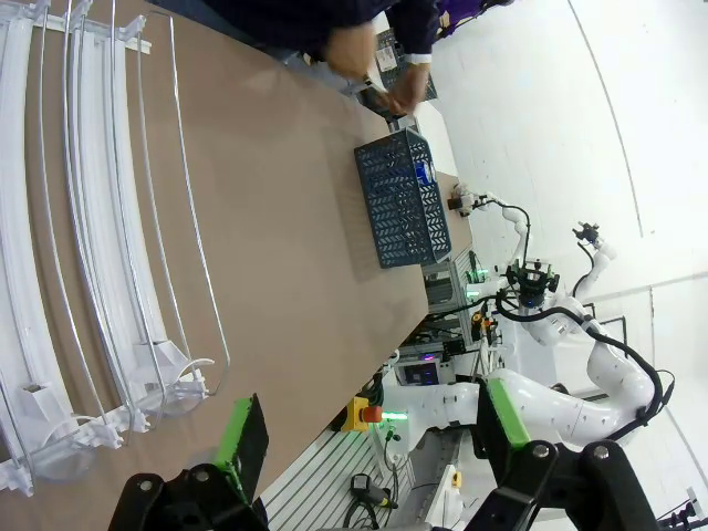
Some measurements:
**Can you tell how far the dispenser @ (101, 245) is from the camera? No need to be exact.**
approximately 29 centimeters

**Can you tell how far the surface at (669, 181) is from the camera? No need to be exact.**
approximately 357 centimeters

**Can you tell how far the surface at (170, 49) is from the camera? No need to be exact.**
approximately 39 centimeters

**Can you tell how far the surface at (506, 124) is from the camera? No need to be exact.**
approximately 425 centimeters

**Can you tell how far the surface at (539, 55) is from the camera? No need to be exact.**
approximately 392 centimeters

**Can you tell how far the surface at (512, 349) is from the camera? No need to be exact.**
approximately 277 centimeters

